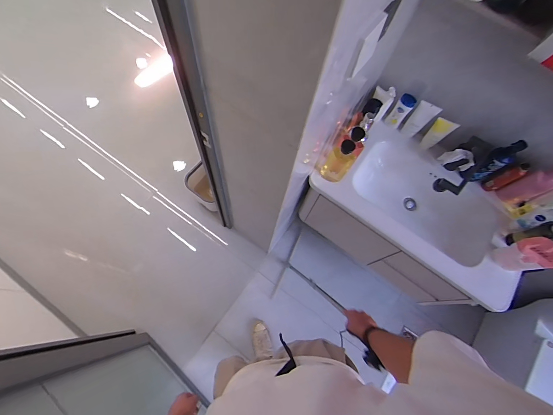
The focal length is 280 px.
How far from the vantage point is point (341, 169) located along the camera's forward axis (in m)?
1.019

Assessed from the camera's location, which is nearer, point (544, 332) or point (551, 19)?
point (551, 19)

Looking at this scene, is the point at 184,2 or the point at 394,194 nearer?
the point at 184,2

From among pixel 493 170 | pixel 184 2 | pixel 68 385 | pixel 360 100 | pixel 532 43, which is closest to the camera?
pixel 184 2

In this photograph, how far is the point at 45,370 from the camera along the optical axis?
4.405 feet

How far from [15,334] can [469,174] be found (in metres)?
2.260

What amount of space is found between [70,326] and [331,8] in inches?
74.32

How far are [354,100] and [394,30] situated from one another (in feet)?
0.771

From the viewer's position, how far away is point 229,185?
128.4cm

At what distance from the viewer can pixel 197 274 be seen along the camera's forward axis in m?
1.891

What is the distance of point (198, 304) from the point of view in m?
1.767

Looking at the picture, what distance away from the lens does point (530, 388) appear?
5.295 ft

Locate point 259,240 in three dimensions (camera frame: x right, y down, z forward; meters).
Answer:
(-0.101, 0.197, 1.683)

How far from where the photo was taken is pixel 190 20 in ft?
1.678

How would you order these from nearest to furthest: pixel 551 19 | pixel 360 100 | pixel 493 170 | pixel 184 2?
pixel 184 2 → pixel 551 19 → pixel 360 100 → pixel 493 170

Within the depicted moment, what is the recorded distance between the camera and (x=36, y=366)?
1.319m

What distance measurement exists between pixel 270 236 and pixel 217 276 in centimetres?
59.1

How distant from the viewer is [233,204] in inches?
61.32

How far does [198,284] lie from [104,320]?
0.573 meters

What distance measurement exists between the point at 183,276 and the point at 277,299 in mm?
660

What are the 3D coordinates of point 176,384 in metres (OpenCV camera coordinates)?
(-0.524, 0.927, 1.472)

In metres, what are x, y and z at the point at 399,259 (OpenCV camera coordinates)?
(0.522, 0.222, 1.195)

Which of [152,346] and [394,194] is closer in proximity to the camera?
[394,194]
